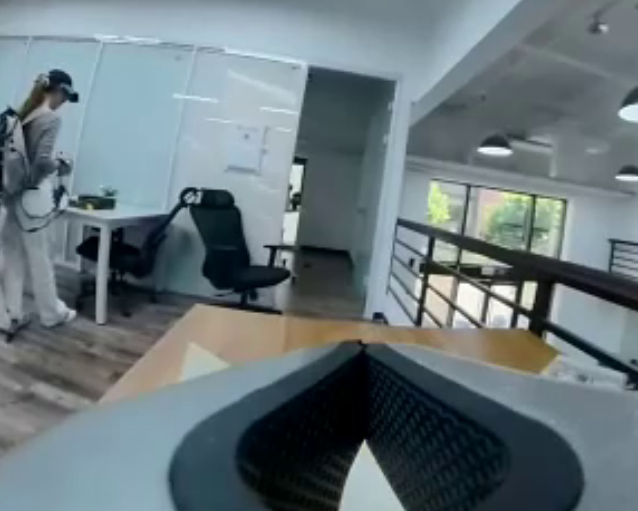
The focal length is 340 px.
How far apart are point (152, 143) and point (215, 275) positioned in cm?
144.0

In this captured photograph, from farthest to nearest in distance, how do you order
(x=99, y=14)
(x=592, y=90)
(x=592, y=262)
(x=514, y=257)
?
(x=592, y=262) > (x=592, y=90) > (x=99, y=14) > (x=514, y=257)

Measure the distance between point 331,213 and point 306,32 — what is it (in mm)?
3595

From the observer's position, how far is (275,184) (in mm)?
2967

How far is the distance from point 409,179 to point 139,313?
483.6 centimetres

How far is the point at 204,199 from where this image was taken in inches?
106.03

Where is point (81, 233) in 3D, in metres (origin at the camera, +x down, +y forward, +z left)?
(-0.127, 3.014, 2.323)

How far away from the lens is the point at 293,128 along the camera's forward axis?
2882 mm

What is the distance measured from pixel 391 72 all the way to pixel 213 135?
1.764 m

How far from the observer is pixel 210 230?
265.7cm

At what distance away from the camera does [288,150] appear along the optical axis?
114.87 inches

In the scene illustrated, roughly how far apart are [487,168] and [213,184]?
476.8cm

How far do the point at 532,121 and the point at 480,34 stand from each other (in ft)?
15.575

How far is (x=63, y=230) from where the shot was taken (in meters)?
3.015

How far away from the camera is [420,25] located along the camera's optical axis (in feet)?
8.664

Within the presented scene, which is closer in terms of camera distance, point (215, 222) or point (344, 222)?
point (215, 222)

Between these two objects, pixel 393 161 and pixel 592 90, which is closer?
pixel 393 161

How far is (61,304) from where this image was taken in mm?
2061

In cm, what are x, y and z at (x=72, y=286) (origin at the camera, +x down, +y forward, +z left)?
(33.8, 260.0, 206.4)

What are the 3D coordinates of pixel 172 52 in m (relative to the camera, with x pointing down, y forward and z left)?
(-1.860, 2.734, 1.459)

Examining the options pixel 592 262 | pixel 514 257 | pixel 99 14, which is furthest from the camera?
pixel 592 262

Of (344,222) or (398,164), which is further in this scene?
(344,222)

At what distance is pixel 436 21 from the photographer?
96.45 inches
